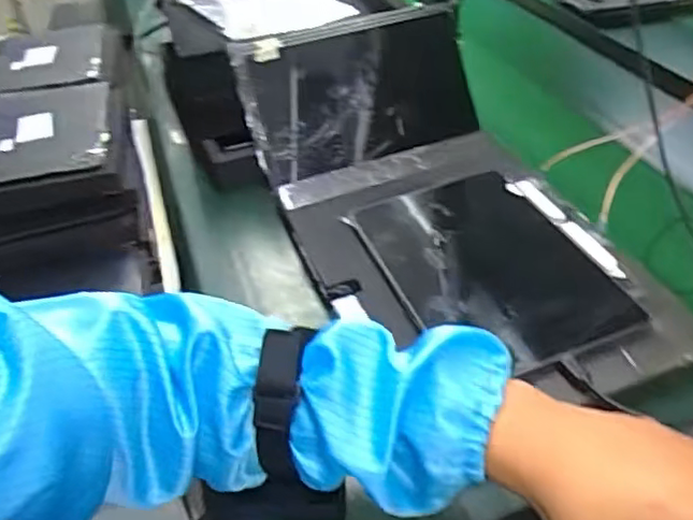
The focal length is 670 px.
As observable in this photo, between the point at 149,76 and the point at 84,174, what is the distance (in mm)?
433

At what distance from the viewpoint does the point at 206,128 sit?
810 mm

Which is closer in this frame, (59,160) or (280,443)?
(280,443)

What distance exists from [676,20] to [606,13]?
0.391 feet

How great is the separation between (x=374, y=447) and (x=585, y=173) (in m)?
0.535

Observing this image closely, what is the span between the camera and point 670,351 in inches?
19.38

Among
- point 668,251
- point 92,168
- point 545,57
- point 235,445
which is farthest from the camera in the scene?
point 545,57

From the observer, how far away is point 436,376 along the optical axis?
0.356 metres

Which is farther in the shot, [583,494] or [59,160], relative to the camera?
[59,160]

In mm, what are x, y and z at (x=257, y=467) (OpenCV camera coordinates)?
(-53, 124, 406)

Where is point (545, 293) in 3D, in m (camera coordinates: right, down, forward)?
(0.164, 0.028, 0.543)

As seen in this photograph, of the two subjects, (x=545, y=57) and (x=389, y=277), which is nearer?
(x=389, y=277)

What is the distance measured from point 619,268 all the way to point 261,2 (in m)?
0.642

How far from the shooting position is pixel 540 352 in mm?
493

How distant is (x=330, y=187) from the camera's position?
714 millimetres

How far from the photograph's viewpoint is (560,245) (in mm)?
588

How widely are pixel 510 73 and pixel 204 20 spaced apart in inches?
18.60

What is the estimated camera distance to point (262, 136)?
2.416 ft

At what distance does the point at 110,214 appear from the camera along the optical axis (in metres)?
0.775

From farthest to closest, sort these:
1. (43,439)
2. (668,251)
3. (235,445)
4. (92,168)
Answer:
1. (92,168)
2. (668,251)
3. (235,445)
4. (43,439)

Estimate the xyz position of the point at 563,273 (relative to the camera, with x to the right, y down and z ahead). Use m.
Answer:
(0.184, 0.011, 0.558)

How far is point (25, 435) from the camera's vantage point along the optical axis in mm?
319

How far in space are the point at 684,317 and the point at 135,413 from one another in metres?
0.414
